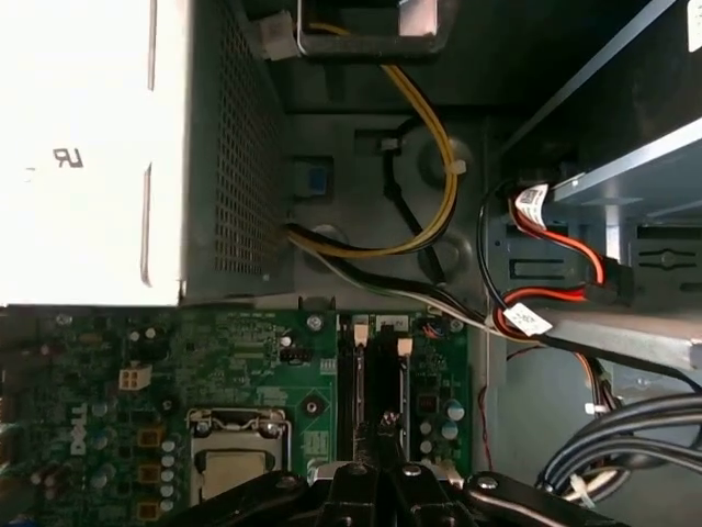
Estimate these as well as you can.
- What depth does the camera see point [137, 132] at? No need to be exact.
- 9 cm
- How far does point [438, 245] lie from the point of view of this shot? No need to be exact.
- 24 cm
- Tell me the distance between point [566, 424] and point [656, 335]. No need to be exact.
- 16 cm
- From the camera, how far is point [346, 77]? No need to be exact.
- 20 cm
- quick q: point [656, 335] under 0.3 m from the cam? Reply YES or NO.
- YES
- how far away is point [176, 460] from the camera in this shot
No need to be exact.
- 22 cm
